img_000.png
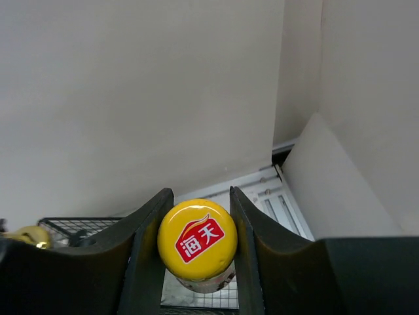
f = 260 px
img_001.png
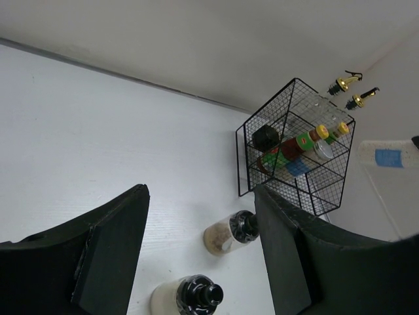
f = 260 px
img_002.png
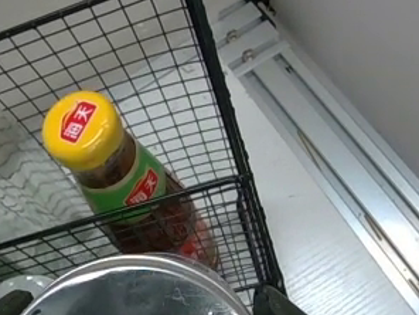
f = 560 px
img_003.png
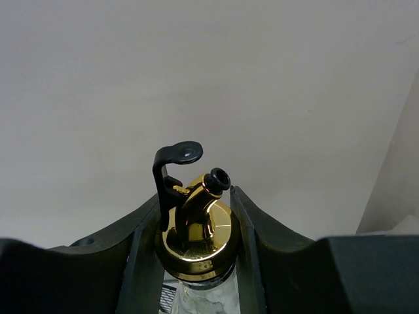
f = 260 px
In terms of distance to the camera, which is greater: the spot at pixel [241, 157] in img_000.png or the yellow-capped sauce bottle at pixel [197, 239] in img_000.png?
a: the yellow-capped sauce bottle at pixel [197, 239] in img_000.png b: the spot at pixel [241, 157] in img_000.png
b
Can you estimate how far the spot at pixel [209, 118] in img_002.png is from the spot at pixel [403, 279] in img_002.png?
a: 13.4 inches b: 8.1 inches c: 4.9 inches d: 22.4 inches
b
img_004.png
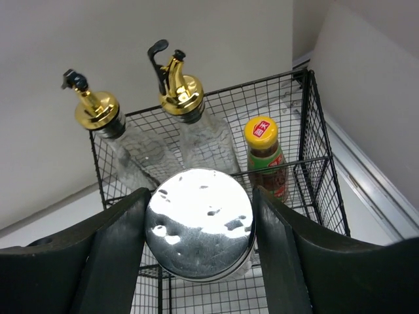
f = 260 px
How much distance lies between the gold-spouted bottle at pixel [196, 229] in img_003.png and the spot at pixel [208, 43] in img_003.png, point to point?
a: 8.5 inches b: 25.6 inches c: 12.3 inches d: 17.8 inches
a
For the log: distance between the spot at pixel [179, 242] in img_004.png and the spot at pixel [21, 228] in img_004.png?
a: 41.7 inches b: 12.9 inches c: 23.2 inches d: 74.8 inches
c
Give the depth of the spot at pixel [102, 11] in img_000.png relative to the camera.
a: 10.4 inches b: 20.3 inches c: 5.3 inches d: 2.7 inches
a
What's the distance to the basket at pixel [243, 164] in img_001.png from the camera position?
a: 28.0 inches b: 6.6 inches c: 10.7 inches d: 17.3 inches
a
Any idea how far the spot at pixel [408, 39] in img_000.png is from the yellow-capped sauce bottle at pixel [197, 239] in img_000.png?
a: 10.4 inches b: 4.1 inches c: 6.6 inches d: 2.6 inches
a
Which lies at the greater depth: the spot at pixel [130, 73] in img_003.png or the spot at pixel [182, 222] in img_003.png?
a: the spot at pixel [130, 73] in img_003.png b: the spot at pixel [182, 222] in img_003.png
a
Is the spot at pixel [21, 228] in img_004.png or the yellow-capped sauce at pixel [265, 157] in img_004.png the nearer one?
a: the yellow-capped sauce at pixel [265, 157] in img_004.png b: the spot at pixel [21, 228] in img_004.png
a
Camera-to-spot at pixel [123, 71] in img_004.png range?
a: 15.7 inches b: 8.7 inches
a
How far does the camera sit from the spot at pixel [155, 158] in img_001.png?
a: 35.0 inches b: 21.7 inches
b
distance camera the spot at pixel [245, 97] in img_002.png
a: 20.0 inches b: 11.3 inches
a
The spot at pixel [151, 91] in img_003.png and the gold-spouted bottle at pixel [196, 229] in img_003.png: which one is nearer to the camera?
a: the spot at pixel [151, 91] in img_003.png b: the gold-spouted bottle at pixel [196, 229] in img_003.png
b
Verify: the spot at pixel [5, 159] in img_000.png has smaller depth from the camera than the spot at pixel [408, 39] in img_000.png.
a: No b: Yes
a
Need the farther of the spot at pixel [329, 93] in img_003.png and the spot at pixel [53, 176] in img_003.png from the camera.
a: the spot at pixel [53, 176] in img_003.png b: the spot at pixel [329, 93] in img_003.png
a
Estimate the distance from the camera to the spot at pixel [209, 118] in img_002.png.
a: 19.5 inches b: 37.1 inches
a
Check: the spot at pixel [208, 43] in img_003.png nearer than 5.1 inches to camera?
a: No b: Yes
a
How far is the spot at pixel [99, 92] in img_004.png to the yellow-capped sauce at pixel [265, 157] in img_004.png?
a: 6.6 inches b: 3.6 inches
a
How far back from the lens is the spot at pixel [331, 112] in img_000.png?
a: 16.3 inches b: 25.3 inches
a
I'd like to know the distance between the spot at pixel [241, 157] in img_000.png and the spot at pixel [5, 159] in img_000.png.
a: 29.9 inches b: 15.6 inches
b
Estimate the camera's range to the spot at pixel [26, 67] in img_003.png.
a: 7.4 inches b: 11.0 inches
b
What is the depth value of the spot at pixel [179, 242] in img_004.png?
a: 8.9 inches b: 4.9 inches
b
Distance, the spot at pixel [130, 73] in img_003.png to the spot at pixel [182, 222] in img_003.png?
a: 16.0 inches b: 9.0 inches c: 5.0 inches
b
